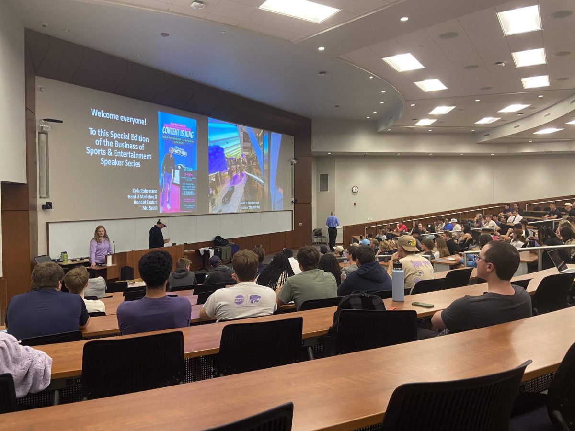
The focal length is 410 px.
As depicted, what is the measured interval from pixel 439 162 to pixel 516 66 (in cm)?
1089

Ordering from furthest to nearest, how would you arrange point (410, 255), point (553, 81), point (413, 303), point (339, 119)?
point (339, 119), point (553, 81), point (410, 255), point (413, 303)

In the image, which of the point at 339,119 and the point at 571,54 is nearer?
the point at 571,54

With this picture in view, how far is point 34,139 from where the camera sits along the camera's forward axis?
7543mm

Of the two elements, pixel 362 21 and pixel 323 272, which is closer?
pixel 323 272

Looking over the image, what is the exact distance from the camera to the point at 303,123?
1551 cm

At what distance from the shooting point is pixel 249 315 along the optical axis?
303 centimetres

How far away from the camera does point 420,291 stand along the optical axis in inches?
162

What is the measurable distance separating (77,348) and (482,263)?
246 cm

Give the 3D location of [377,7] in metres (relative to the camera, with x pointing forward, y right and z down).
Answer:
(5.90, 1.31, -3.02)

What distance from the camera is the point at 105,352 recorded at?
6.73 feet

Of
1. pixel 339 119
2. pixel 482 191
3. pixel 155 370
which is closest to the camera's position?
pixel 155 370

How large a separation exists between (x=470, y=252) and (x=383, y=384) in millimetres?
5661

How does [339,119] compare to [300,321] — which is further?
[339,119]

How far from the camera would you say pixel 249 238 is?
45.6ft

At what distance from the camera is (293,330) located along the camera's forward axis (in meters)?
2.42

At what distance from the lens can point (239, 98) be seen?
12.4 metres

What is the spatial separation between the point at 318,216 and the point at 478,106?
8153 mm

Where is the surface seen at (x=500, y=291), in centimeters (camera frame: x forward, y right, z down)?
(246, 129, 46)

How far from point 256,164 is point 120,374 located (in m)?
12.1

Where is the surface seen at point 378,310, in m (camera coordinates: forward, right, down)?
(2.48, 0.56, 0.58)

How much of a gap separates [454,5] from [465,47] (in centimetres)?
239

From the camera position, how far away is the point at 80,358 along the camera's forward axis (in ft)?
7.06
